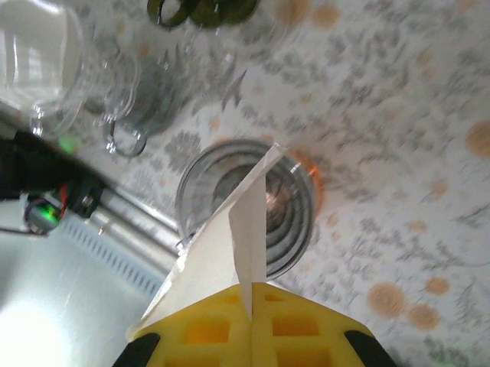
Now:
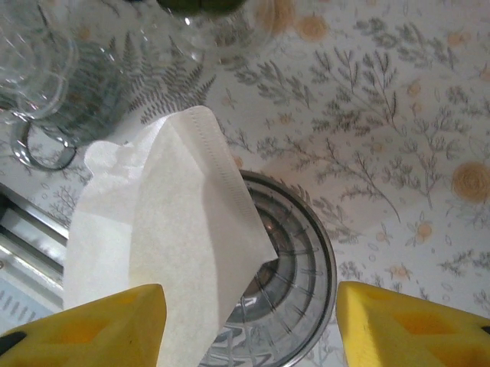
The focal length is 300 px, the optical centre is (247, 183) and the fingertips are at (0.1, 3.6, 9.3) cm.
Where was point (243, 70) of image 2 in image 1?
[268, 62]
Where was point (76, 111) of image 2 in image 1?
[143, 111]
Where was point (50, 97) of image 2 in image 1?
[125, 103]
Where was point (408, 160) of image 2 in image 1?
[421, 124]
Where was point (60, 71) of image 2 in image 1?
[130, 83]
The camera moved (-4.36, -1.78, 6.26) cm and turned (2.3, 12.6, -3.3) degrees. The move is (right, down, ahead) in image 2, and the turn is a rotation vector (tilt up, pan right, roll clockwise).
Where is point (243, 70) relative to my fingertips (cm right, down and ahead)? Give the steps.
In image 1: (268, 62)
Lens distortion: small
Corrected for the turn = (268, 62) rotated by (-2.3, -12.6, 3.3) degrees = (208, 75)
Parallax in x = 208 - 243 = -35 px
Pixels from centre = 208 - 247 = -39 px
Depth = (focal length * move right - pixels from centre * move ahead) / parallax = (300 * (-4.36) - (-39) * 6.26) / (-35) = (-1308 - (-244.14)) / (-35) = -1063.86 / (-35) = 30.4 cm
Right of the camera = (x - centre x) * depth / focal length = (243 - 247) * 30.4 / 300 = -0.4 cm
Down from the camera = (y - centre y) * depth / focal length = (70 - 183) * 30.4 / 300 = -11.5 cm
From the fingertips = (right, down, depth) - fingertips = (-0.4, -11.5, 30.4) - (0.1, 3.6, 9.3) = (-0.5, -15.1, 21.1) cm
Between the fingers? no
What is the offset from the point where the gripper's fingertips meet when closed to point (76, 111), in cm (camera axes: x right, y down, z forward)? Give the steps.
In image 1: (143, 111)
Lens distortion: small
Corrected for the turn = (143, 111) rotated by (-2.3, -12.6, 3.3) degrees = (68, 108)
Parallax in x = 68 - 76 = -8 px, too small to triangulate
Depth: about 26.3 cm
Right of the camera = (x - centre x) * depth / focal length = (76 - 247) * 26.3 / 300 = -15.0 cm
Down from the camera = (y - centre y) * depth / focal length = (111 - 183) * 26.3 / 300 = -6.3 cm
From the fingertips = (right, down, depth) - fingertips = (-15.0, -6.3, 26.3) - (0.1, 3.6, 9.3) = (-15.1, -9.9, 17.0) cm
Between the fingers? no
